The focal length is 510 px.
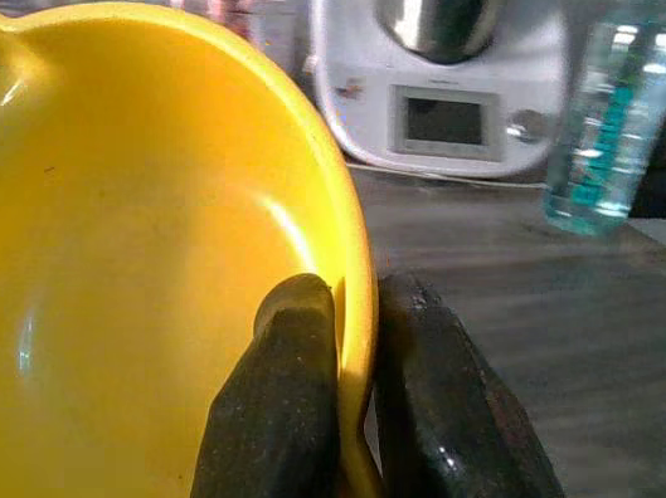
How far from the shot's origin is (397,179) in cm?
59.7

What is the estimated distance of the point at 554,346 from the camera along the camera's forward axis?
323mm

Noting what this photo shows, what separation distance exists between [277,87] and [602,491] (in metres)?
0.233

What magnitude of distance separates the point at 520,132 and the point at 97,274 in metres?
0.548

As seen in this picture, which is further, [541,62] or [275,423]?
[541,62]

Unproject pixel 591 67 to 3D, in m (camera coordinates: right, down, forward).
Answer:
(0.221, -0.156, 0.450)

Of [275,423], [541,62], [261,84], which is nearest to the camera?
[275,423]

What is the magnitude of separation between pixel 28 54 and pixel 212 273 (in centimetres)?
6.4

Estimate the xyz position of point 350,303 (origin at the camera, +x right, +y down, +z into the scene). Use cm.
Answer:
(0.2, 0.8, 7.3)

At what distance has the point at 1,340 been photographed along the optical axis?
12.9cm

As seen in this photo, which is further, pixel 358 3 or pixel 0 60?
pixel 358 3

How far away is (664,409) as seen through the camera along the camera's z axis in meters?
0.280

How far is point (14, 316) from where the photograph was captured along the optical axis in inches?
5.16

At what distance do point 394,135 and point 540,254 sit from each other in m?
0.214

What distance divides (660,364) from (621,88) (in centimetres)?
24.1

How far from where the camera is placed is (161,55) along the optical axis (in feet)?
0.318

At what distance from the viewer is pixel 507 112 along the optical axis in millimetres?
600

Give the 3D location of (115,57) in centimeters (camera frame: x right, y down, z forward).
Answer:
(-4.4, -3.9, 10.2)

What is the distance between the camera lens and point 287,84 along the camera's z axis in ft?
0.280

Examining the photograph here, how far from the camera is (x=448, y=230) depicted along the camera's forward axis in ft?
1.557

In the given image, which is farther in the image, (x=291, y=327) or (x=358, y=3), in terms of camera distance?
(x=358, y=3)

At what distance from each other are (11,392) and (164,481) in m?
0.047

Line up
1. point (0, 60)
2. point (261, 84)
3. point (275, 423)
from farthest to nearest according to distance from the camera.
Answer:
point (0, 60) > point (261, 84) > point (275, 423)
